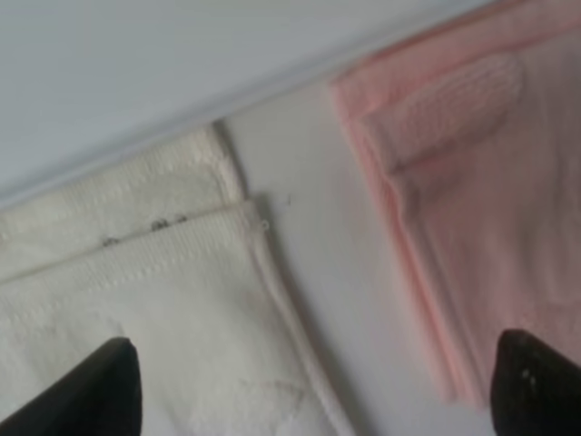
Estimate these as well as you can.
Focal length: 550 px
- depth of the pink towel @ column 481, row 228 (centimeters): 18.1
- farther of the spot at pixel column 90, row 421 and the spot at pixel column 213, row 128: spot at pixel column 213, row 128
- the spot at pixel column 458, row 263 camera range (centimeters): 18.2
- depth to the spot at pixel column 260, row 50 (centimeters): 17.1
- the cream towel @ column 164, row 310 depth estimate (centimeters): 17.7
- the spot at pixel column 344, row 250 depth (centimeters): 18.0
